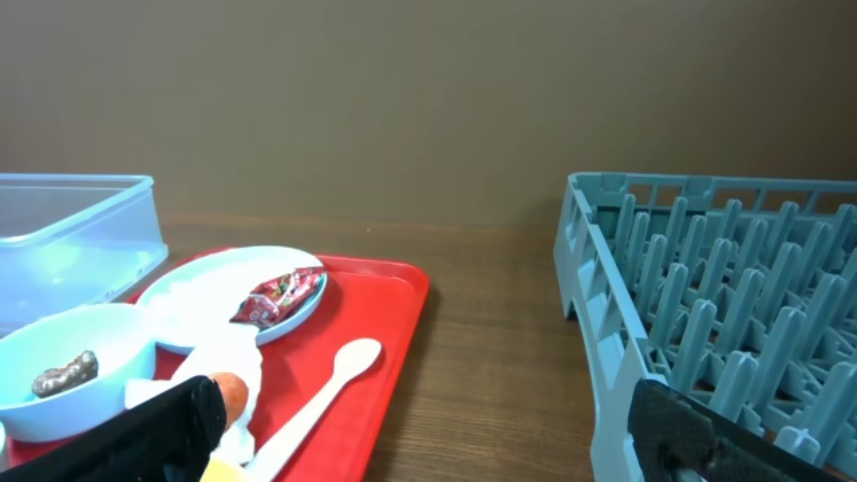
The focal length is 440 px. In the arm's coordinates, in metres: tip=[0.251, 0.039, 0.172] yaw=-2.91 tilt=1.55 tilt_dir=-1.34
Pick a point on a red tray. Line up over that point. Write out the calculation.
Red tray: pixel (403, 308)
Where the gripper would land: below the picture
Offset right in the picture: about -0.024 m
Offset up in the picture: about 0.293 m
Picture right, in the arm's axes = (cos(yaw), sin(yaw)) = (cos(-2.91), sin(-2.91)) = (-0.973, -0.230)
Picture up, in the arm's axes = (-sin(yaw), cos(yaw)) = (0.230, -0.973)
Move = offset right * picture right + offset up * picture up = -0.024 * (-0.973, -0.230) + 0.293 * (0.230, -0.973) = (0.091, -0.280) m
Target = tip + move = (0.251, 0.039) + (0.091, -0.280) = (0.342, -0.241) m
Length of the move = sqrt(0.091^2 + (-0.280)^2) = 0.294 m
Lined up before moving (within 0.02 m)? 0.294 >= 0.02, so no
